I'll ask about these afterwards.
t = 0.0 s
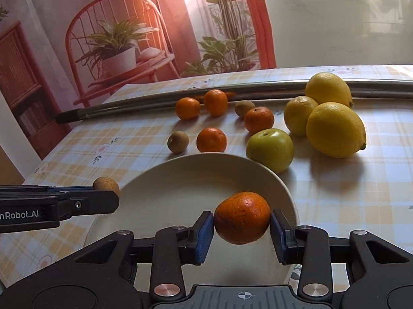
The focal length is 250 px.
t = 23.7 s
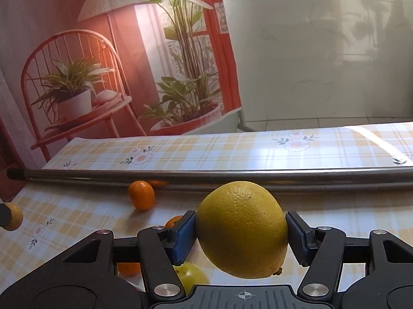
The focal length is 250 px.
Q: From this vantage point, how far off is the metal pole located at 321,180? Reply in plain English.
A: Approximately 27.6 cm.
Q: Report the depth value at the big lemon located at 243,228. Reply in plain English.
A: The big lemon located at 243,228 sits about 11.2 cm away.
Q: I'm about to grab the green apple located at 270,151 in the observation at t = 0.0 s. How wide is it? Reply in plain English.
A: Best guess: 4.8 cm.
